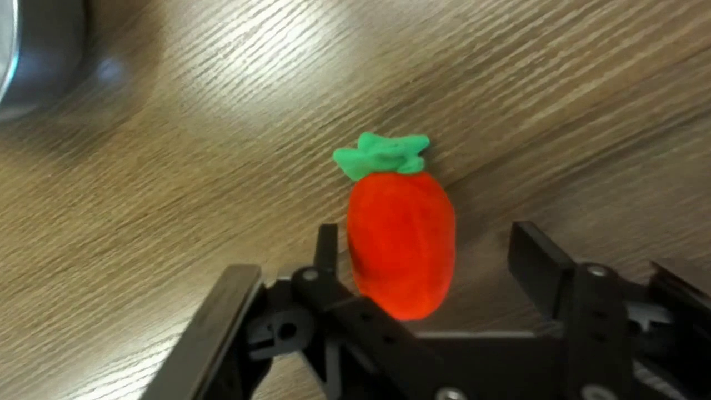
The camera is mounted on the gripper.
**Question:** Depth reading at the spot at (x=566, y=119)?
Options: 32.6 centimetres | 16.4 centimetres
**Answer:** 16.4 centimetres

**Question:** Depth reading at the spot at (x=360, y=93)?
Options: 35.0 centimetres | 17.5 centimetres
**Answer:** 17.5 centimetres

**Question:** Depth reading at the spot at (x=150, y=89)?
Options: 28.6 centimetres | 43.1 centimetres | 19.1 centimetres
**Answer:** 19.1 centimetres

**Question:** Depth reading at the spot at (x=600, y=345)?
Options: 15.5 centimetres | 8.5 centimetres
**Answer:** 8.5 centimetres

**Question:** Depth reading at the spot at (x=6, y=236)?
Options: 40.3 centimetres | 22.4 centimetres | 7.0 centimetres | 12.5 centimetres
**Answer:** 22.4 centimetres

